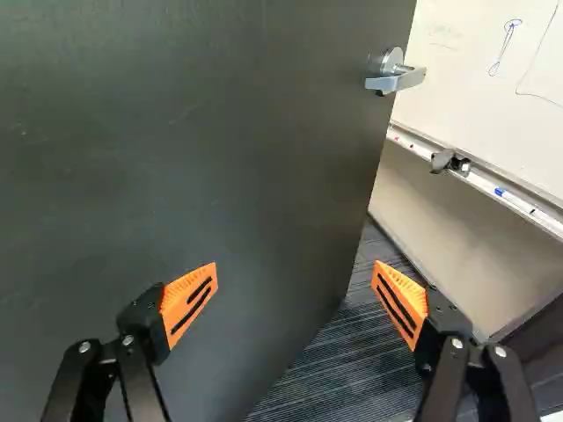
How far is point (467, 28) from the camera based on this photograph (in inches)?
26.17

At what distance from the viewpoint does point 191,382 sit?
0.39 m

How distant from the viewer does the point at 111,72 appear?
0.15 meters

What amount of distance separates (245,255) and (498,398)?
315 mm

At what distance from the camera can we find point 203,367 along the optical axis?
0.41m

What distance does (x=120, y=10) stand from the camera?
0.453 ft

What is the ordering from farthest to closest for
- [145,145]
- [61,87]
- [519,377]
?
[145,145]
[61,87]
[519,377]

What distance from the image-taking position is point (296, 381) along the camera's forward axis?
0.84 metres

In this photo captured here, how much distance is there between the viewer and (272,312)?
20.70 inches

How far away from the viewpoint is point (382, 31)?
35.1cm

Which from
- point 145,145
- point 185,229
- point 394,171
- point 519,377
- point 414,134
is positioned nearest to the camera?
point 519,377

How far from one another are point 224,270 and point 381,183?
55.07 inches

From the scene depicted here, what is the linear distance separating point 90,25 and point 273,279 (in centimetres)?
42.6

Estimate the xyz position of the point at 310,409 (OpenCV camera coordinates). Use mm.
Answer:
(75, 702, 773)

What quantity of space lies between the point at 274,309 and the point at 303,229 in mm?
226

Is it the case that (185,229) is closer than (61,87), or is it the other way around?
(61,87)

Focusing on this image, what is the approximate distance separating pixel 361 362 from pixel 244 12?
1.11 m

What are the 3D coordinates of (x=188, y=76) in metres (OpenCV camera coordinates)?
(-0.090, -0.128, 0.186)

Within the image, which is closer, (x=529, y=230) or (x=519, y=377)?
(x=519, y=377)

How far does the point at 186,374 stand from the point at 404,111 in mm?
1267

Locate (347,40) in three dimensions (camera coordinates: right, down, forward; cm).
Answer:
(8.5, -26.5, 30.5)

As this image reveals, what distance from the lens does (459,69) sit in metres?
0.73
